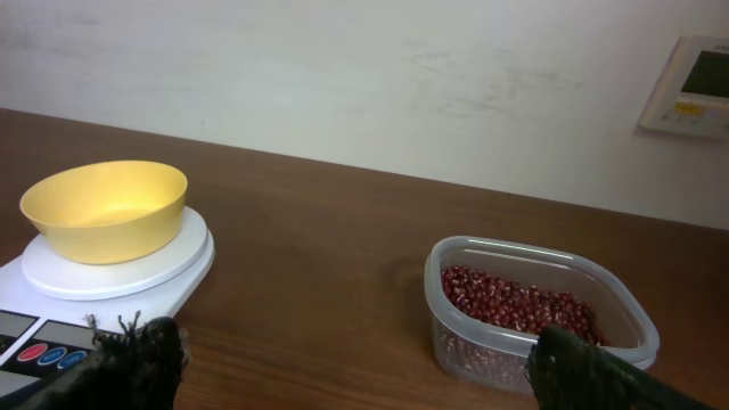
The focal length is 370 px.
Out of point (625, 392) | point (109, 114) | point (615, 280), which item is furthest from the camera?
point (109, 114)

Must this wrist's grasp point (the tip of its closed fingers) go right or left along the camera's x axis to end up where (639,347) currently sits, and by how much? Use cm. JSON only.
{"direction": "right", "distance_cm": 18.6}

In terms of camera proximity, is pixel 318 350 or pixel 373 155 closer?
pixel 318 350

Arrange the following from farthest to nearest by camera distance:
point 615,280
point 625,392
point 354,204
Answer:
point 354,204 > point 615,280 > point 625,392

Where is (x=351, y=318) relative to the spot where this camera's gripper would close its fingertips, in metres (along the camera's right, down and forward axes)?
(-0.009, 0.068, 0.239)

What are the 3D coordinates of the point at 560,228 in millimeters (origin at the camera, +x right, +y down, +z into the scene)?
(288, 35, 532)

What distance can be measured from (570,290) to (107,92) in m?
0.754

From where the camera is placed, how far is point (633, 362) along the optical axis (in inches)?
9.21

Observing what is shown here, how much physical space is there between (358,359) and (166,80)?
0.563 m

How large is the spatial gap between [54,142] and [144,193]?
1.156ft

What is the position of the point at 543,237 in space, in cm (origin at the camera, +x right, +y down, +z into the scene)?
(24.9, 4.5, 50.3)

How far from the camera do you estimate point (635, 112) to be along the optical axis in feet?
1.758

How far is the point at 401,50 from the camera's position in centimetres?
54.4

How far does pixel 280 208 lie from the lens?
488 millimetres

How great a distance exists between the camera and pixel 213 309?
324 mm

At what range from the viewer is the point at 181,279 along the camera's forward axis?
317 millimetres

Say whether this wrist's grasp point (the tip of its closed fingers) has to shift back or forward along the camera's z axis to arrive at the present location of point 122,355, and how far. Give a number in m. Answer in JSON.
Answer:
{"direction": "back", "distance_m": 0.022}

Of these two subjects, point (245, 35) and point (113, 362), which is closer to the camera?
point (113, 362)

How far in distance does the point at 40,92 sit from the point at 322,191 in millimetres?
564

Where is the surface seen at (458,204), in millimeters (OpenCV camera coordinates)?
(146, 0, 559)

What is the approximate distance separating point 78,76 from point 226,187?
1.239 feet

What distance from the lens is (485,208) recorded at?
558 millimetres

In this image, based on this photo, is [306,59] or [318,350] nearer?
[318,350]

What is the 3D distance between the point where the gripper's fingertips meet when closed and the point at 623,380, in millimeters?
56

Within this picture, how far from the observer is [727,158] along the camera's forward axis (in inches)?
21.55

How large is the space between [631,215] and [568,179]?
0.122 m

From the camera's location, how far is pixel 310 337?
0.309 m
